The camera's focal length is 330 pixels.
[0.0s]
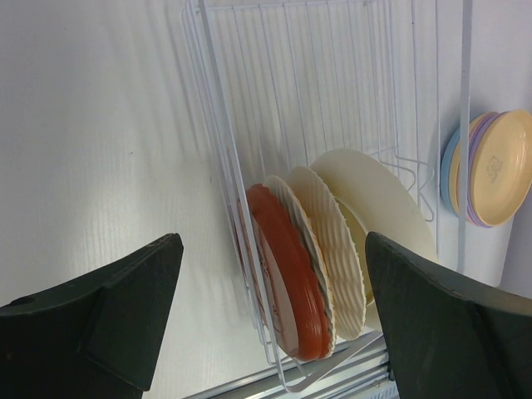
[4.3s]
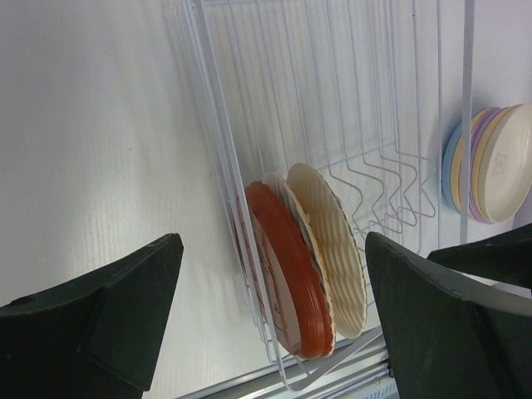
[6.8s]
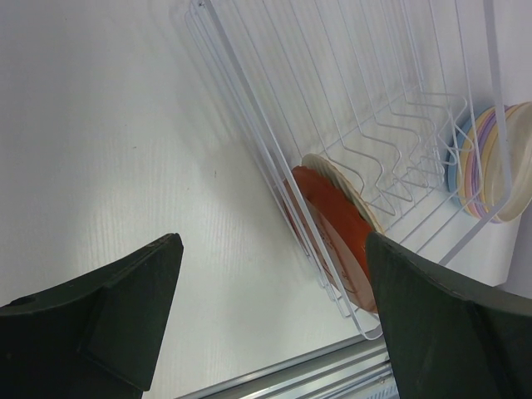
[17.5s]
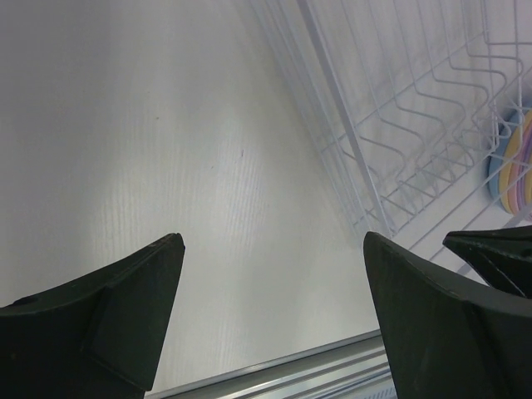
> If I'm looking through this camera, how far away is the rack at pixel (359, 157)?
Roughly 38.9 centimetres.
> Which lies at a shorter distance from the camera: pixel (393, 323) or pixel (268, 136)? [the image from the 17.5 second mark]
Pixel (393, 323), by the look of it.
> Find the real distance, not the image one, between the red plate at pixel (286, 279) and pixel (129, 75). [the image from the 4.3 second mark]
Close to 23.1 centimetres.
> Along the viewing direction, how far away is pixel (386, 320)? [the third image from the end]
Looks like 11.8 centimetres.
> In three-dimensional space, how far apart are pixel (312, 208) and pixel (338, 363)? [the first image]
37.2 centimetres or so.
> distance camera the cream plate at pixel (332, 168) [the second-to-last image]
28.4 centimetres.
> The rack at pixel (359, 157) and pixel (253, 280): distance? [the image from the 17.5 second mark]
roughly 19.1 centimetres
